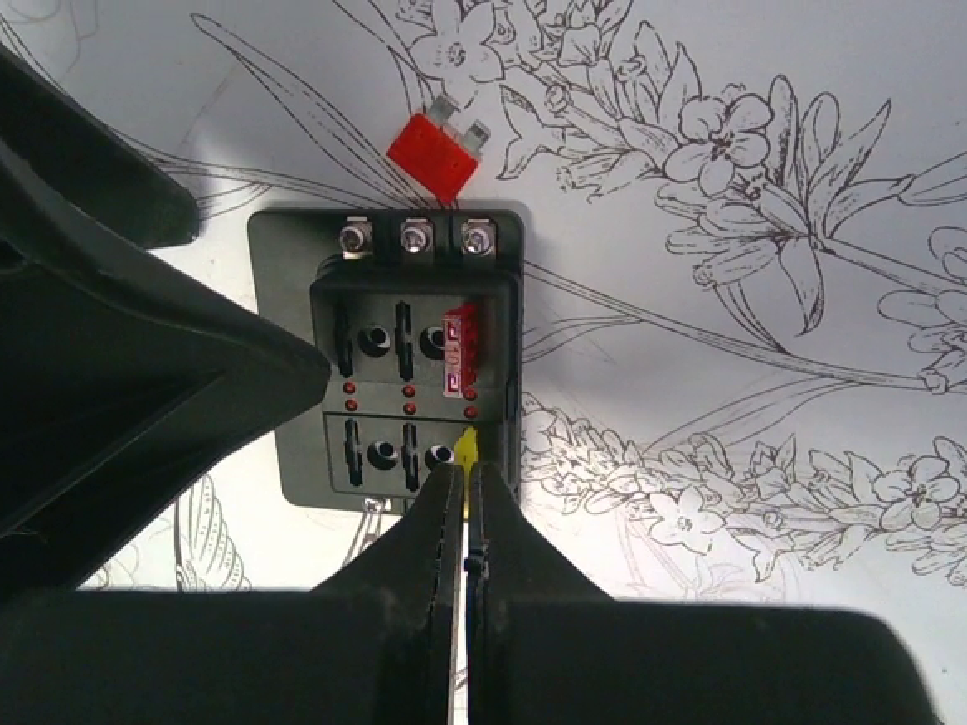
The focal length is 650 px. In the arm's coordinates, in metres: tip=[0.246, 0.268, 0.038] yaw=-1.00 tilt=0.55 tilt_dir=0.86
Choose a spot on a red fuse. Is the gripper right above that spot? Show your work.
Red fuse: pixel (440, 158)
Spot straight below the gripper: (458, 458)
Gap right in the picture ≈ -0.006 m
Gap up in the picture ≈ 0.070 m
Picture right, in the arm's axes = (cos(yaw), sin(yaw)) = (cos(-1.00), sin(-1.00)) = (0.540, -0.841)
Picture up, in the arm's axes = (-sin(yaw), cos(yaw)) = (0.841, 0.540)
Move = gap right * picture right + gap up * picture up = -0.006 * (0.540, -0.841) + 0.070 * (0.841, 0.540) = (0.056, 0.043) m
Target = tip + move = (0.246, 0.268) + (0.056, 0.043) = (0.302, 0.311) m
Length of the move = sqrt(0.056^2 + 0.043^2) = 0.071 m
Lined up (within 0.02 m)? 0.071 >= 0.02, so no
